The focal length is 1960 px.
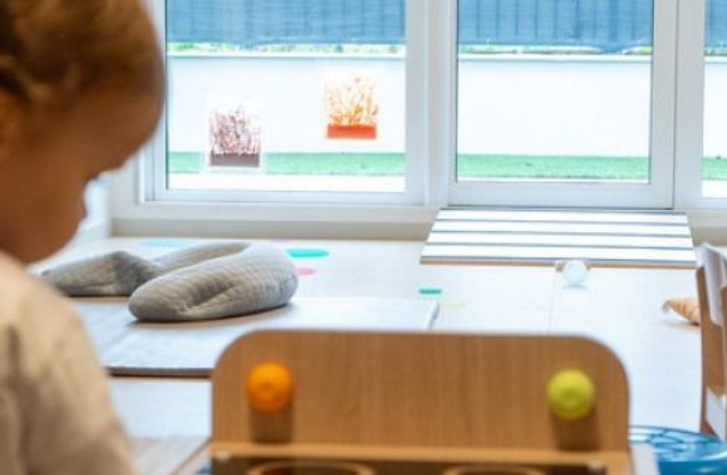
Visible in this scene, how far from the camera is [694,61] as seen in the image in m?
7.42

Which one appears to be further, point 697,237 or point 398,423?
point 697,237

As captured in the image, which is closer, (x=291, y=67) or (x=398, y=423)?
(x=398, y=423)

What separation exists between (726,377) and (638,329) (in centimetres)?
197

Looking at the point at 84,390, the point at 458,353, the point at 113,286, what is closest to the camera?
the point at 84,390

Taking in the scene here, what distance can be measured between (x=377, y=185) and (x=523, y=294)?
75.9 inches

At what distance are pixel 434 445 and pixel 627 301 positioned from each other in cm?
406

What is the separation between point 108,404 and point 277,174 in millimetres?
6585

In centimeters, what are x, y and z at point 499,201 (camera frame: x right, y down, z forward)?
(53, -14, 763)

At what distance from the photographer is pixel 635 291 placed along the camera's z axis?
19.4 feet

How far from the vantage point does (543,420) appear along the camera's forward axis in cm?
164

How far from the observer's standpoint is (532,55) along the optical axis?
753 centimetres

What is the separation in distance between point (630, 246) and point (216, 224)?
168cm

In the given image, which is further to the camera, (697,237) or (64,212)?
(697,237)

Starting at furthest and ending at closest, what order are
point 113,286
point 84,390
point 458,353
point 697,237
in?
1. point 697,237
2. point 113,286
3. point 458,353
4. point 84,390

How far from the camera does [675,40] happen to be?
7429mm

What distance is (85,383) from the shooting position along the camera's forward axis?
44.5 inches

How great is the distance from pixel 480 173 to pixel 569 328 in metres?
2.62

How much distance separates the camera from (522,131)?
7596 mm

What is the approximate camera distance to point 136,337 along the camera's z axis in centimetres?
439

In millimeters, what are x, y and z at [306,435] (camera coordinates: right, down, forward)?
(-49, 170, 1678)

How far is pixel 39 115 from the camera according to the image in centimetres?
112

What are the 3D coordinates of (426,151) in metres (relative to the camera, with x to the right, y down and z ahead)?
(0.24, -0.33, 7.58)
